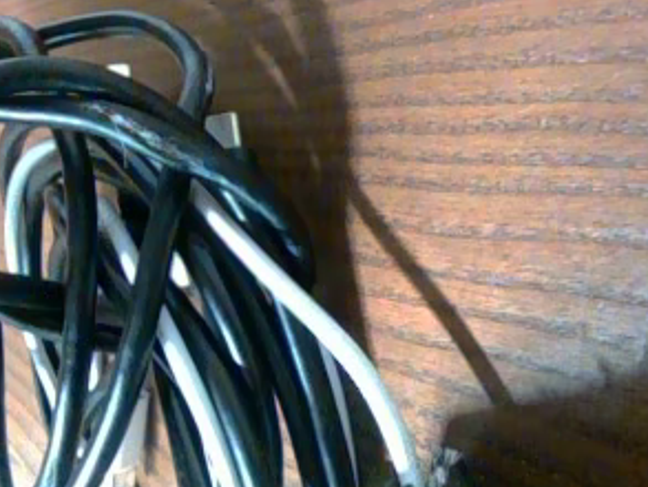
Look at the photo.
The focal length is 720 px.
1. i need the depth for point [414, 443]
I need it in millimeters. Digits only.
101
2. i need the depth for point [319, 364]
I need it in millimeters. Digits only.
106
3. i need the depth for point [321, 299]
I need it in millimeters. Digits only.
116
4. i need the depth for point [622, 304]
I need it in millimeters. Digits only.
75
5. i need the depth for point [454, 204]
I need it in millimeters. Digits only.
93
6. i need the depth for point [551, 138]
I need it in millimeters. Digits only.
81
